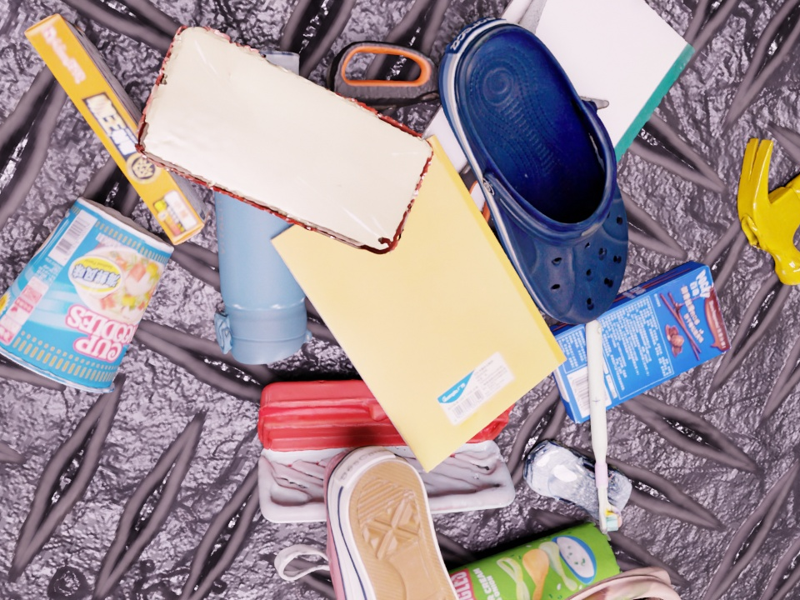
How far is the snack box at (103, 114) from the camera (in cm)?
51.2
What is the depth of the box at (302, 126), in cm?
47.2
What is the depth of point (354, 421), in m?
0.548
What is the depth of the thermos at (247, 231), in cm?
54.8
